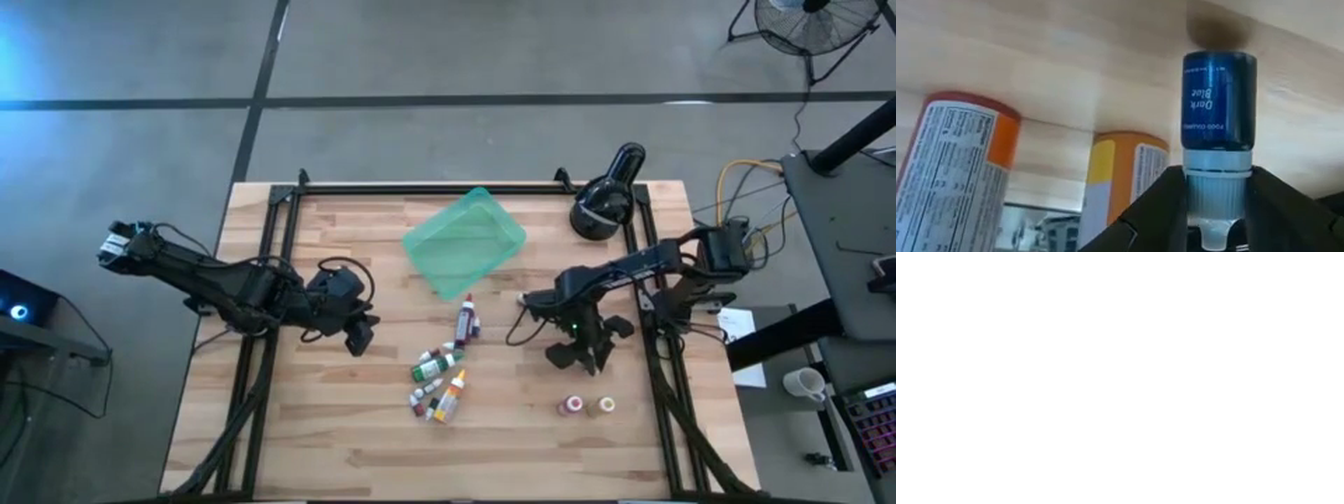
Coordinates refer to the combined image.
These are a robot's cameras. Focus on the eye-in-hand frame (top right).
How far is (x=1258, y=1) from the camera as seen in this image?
8.6 centimetres

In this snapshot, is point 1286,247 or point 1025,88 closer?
point 1286,247

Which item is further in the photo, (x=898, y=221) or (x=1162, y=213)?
(x=898, y=221)

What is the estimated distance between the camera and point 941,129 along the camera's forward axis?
0.490ft

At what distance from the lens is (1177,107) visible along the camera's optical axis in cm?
14.2

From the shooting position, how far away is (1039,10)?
100 millimetres

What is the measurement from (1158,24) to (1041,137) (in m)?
0.10

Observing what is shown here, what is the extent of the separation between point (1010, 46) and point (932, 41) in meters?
0.02

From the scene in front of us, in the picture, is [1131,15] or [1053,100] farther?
[1053,100]

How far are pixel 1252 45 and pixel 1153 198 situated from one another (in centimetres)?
4.8

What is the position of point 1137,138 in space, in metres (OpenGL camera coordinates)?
(0.008, -0.005, -0.168)

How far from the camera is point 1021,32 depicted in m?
0.11

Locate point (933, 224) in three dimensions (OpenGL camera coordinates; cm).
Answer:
(-5.7, -3.1, -13.8)

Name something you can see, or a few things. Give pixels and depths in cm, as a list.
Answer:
- food coloring bottle [1219, 110]: 9.4 cm

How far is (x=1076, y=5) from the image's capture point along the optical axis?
0.10 meters

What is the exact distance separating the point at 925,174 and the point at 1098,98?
0.06 metres

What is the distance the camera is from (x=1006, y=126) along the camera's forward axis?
15.6cm

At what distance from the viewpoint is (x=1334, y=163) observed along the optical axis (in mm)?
179
